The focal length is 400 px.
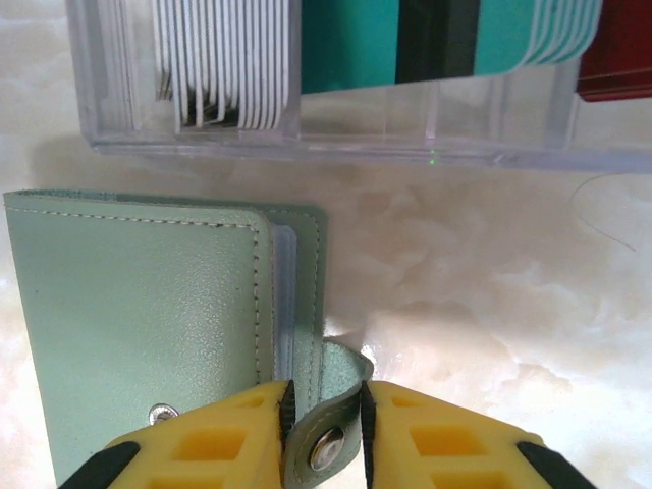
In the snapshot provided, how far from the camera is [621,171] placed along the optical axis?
104 millimetres

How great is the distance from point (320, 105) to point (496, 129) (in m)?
0.05

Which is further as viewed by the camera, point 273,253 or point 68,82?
point 68,82

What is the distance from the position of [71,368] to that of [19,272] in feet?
0.09

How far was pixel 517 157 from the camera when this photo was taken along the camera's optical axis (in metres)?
0.10

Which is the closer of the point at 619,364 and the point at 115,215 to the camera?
the point at 115,215

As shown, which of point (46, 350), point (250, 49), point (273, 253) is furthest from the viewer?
point (46, 350)

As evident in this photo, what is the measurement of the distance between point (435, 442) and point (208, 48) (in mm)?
72

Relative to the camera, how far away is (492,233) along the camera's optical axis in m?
0.11

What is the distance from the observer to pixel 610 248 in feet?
0.36

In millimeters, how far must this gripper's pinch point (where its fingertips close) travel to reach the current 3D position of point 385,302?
35

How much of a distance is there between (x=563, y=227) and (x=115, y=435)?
0.429 ft

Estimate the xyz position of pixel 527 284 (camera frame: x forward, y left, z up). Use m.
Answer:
(0.113, -0.057, -0.010)

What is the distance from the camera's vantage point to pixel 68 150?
108 mm

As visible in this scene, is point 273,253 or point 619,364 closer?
point 273,253

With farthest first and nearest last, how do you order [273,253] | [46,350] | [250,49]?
1. [46,350]
2. [273,253]
3. [250,49]

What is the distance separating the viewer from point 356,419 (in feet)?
0.31

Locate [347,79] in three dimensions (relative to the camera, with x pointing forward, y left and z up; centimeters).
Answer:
(6.3, -0.3, 2.7)

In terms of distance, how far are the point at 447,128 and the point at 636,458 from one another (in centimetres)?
12.2

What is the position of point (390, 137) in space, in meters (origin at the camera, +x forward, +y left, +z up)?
(0.104, -0.017, 0.029)

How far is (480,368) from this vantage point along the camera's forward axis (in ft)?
0.40

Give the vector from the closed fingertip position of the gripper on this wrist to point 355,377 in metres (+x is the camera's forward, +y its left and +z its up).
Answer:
(0.023, -0.008, -0.002)

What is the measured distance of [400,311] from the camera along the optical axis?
4.59 inches

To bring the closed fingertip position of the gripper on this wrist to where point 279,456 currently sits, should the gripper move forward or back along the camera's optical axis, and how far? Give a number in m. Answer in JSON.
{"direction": "back", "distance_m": 0.019}

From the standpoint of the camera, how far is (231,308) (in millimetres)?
83

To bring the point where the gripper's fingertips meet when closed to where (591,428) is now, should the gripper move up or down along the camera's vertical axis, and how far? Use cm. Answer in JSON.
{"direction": "down", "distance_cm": 2.1}

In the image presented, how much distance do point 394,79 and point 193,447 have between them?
0.07 m
